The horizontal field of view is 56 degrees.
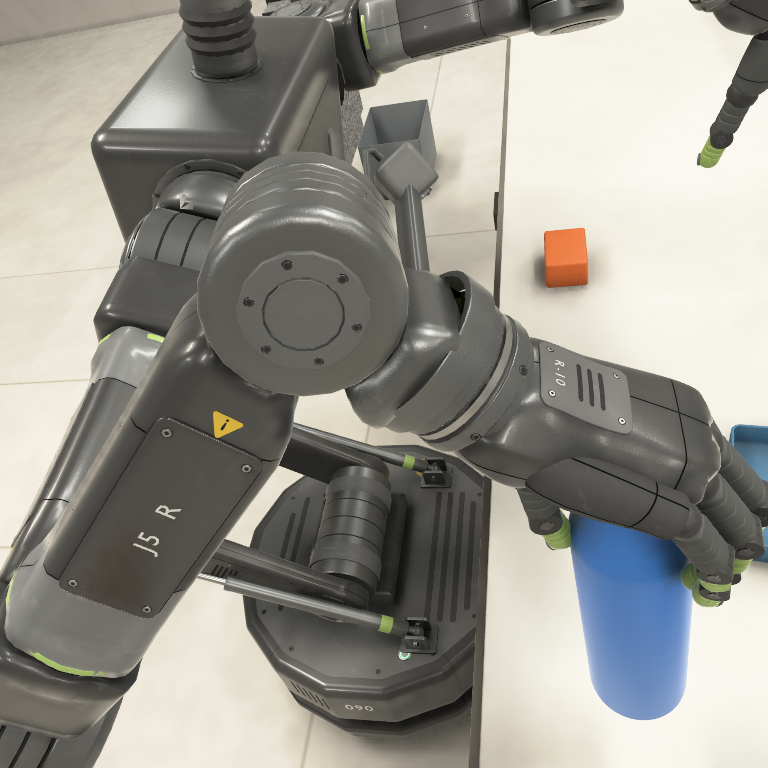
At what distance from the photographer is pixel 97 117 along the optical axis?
12.579 ft

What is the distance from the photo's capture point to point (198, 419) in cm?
25.5

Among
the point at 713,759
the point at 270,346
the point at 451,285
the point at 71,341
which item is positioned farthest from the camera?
the point at 71,341

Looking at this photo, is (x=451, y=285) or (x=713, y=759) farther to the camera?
(x=713, y=759)

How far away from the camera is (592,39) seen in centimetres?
149.2

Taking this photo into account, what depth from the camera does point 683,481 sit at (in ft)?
0.91

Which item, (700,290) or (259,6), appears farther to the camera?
(259,6)

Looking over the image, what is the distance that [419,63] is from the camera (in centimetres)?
344.3

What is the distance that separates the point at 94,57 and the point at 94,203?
2.01 m

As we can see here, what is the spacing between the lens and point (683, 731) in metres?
0.57

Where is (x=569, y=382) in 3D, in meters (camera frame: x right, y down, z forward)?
(0.072, -0.001, 0.281)

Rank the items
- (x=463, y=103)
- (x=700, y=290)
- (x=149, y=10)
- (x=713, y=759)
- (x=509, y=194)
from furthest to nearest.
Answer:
(x=149, y=10) > (x=463, y=103) > (x=509, y=194) > (x=700, y=290) > (x=713, y=759)

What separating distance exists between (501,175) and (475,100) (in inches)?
77.03

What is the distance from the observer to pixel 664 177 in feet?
3.61

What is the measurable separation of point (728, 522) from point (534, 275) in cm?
74.0

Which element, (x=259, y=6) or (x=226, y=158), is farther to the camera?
(x=259, y=6)

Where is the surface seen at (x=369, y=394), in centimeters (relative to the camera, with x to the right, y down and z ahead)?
(-0.5, 0.4, 25.2)

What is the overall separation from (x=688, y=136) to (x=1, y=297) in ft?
8.18

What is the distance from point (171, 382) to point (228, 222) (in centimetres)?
6.0

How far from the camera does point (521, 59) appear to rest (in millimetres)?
1496

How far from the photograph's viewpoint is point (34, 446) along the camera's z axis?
6.907 feet

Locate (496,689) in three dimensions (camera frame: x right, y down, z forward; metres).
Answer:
(0.097, 0.264, 0.625)

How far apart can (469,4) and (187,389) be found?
2.257 ft
